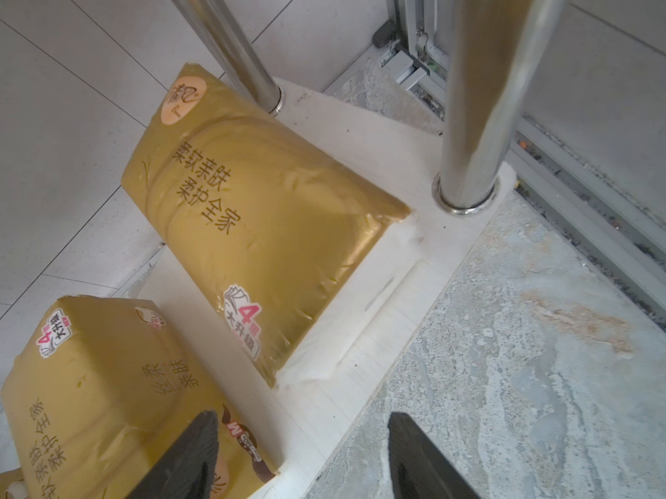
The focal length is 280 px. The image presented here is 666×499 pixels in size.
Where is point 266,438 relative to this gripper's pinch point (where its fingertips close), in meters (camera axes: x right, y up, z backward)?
(-0.032, -0.056, -0.075)

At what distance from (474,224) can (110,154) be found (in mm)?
306

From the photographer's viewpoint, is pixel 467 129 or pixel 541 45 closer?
pixel 541 45

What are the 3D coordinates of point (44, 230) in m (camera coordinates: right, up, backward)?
(-0.299, 0.019, -0.258)

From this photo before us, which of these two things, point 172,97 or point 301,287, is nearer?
point 301,287

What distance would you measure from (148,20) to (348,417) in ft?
0.948

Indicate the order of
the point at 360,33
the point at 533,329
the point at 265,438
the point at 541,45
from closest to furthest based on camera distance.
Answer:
the point at 541,45 < the point at 265,438 < the point at 533,329 < the point at 360,33

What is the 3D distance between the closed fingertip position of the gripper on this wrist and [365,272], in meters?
0.053

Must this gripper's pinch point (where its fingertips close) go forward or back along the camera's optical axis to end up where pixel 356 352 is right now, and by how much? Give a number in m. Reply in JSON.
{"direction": "forward", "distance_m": 0.071}

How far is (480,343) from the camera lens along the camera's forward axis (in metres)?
0.205

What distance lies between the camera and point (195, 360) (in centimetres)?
18.6

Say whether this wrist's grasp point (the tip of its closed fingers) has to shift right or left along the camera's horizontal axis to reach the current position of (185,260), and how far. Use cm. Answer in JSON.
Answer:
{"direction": "left", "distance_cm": 5.9}

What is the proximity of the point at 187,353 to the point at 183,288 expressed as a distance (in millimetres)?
52

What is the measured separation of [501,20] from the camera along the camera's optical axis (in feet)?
0.242

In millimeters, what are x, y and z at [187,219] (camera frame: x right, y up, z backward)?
(-66, 13, -121)

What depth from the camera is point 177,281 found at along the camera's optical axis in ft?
0.720

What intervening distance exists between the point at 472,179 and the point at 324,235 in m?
0.081

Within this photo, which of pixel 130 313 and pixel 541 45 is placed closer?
pixel 541 45

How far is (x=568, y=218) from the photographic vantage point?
8.89 inches

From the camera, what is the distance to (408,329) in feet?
0.520

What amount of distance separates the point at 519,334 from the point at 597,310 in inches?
1.72

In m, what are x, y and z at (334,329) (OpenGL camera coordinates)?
(0.000, -0.031, -0.114)

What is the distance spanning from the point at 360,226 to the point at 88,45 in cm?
24.6

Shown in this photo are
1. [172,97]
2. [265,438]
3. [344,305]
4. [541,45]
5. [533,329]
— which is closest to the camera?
[541,45]

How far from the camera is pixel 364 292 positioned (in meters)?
0.118

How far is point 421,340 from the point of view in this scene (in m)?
0.217

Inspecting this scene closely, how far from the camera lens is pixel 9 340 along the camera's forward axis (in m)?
0.322
